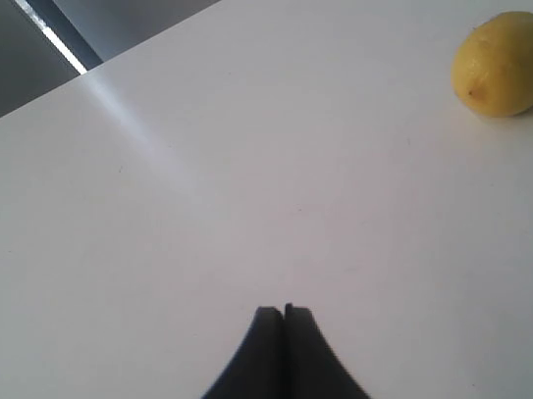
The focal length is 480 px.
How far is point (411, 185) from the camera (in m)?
0.30
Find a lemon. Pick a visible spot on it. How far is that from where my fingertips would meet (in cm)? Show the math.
Where the fingertips would meet: pixel (283, 341), depth: about 12.0 cm
Lemon: pixel (506, 64), depth: about 26.7 cm
Ahead = object depth - fingertip depth = 26.7 - 12.0 = 14.7 cm
Right of the fingertips: about 12.4 cm
Down from the fingertips: about -11.4 cm
Straight-line distance = sqrt(ahead^2 + right^2 + down^2) = sqrt(14.7^2 + 12.4^2 + (-11.4)^2) = 22.4 cm
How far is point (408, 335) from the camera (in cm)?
23.6
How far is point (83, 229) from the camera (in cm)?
44.1
